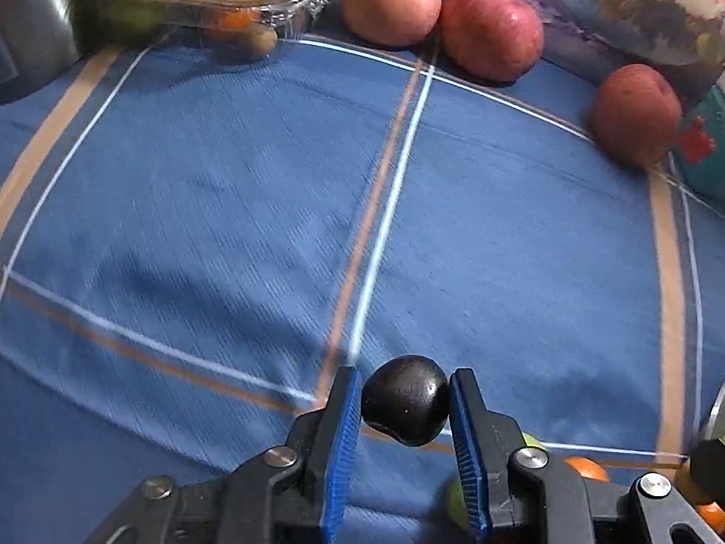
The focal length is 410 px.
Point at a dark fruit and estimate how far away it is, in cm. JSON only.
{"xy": [405, 409], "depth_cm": 11.4}
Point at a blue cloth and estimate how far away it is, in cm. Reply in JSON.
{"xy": [258, 214], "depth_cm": 20.2}
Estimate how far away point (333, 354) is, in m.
0.183
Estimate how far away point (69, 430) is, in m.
0.137
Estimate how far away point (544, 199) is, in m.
0.249
